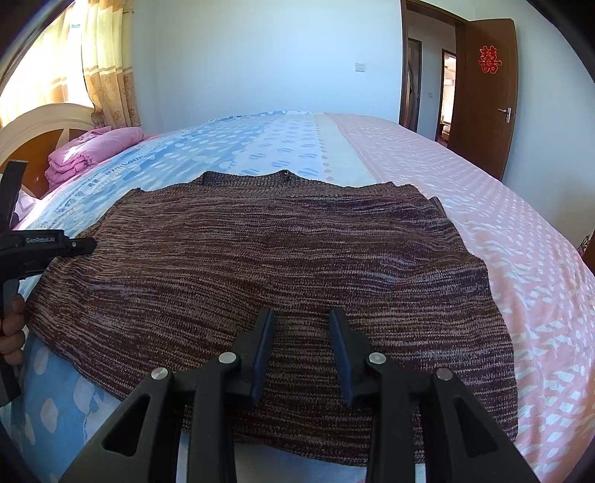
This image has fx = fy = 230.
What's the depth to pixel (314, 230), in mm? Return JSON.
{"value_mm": 175}

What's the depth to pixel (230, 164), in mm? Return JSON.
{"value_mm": 345}

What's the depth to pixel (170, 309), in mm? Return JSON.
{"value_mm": 109}

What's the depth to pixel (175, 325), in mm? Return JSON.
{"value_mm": 104}

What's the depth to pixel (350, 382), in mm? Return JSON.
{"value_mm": 65}

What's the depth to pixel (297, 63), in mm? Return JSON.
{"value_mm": 1538}

